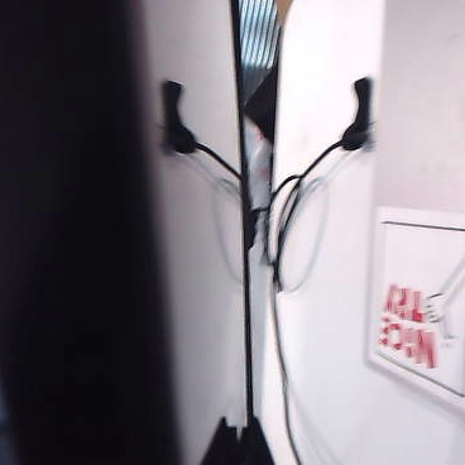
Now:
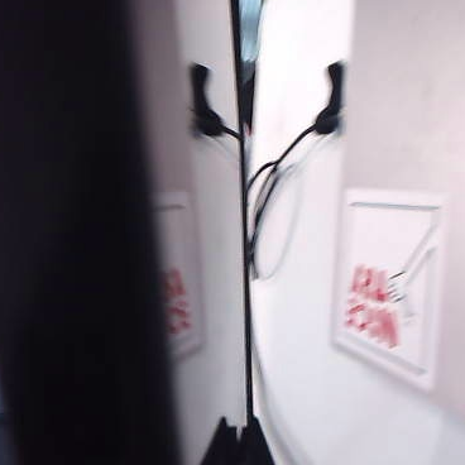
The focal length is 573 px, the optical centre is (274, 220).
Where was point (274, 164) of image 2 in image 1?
[299, 178]
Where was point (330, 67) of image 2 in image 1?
[357, 83]
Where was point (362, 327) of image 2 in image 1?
[397, 347]
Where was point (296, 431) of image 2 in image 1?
[326, 447]
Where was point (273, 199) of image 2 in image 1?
[298, 212]
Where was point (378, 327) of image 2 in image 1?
[415, 348]
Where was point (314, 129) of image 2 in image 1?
[341, 144]
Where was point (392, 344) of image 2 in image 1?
[430, 365]
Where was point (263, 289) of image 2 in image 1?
[289, 302]
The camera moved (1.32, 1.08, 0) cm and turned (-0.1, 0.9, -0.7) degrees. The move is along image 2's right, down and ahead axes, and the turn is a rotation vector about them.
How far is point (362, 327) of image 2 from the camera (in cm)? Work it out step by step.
Match in image 1: (397, 347)
Lens distortion: small
Corrected for the turn = (397, 347) rotated by (0.1, -0.9, 0.7) degrees = (386, 347)
Shift in x = 386 - 362 = 24 px
Pixels from centre = 386 - 274 = 112 px
Depth = (focal length · move right - pixels from centre · move ahead) / shift = (573 · 1.32 - 112 · 0) / 24 = (756.36 - 0) / 24 = 756.36 / 24 = 31.5 cm
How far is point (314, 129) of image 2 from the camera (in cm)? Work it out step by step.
Match in image 1: (341, 144)
Lens distortion: small
Corrected for the turn = (341, 144) rotated by (0.1, -0.9, 0.7) degrees = (333, 144)
Shift in x = 333 - 314 = 19 px
Pixels from centre = 333 - 274 = 59 px
Depth = (focal length · move right - pixels from centre · move ahead) / shift = (573 · 1.32 - 59 · 0) / 19 = (756.36 - 0) / 19 = 756.36 / 19 = 39.8 cm
